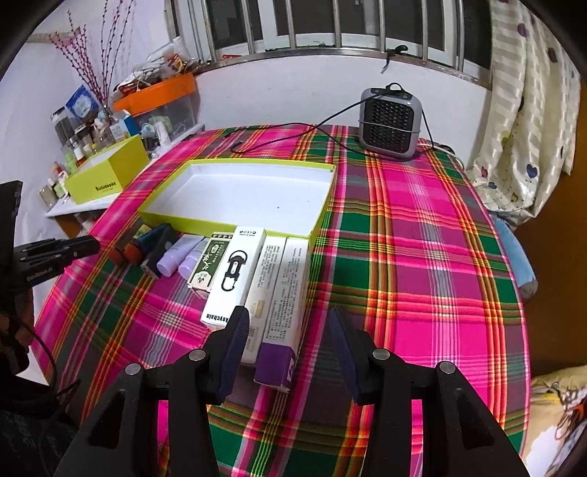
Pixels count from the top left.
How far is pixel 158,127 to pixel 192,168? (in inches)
Approx. 14.2 in.
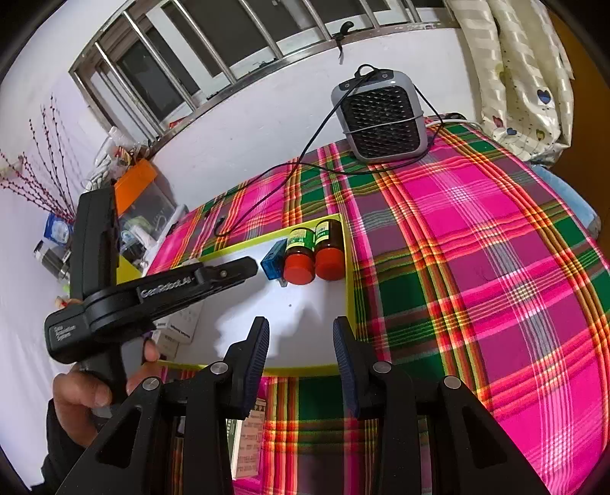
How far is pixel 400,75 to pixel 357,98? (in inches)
Approx. 2.7 in.
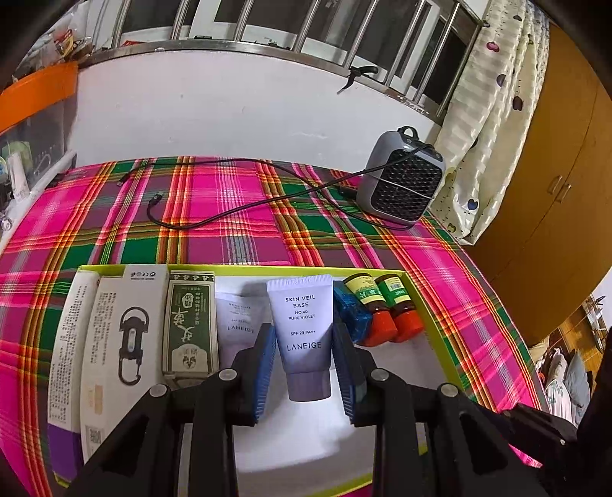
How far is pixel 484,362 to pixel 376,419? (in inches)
Approx. 9.7 in.
